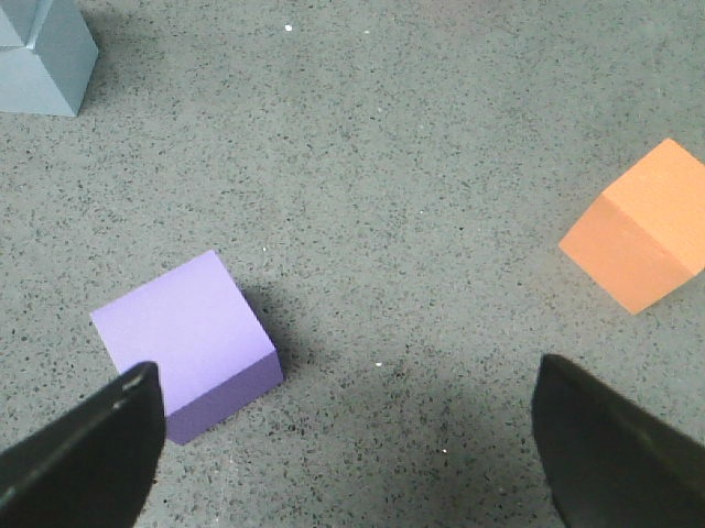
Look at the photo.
> Report the depth value at the spot at pixel (x=129, y=486). Tell me briefly.
Depth: 3.9in.
> Depth reading at the spot at pixel (x=662, y=174)? Tell me briefly.
The depth is 11.5in.
> distance from camera to the spot at pixel (x=290, y=282)? Tell me briefly.
About 12.5in.
> Distance of the spot at pixel (x=613, y=95) relative to the spot at pixel (x=662, y=174)? Tell me briefly.
I get 5.1in.
> I want to know how far the spot at pixel (x=613, y=95) is from the camera. Tell me briefly.
That's 15.6in.
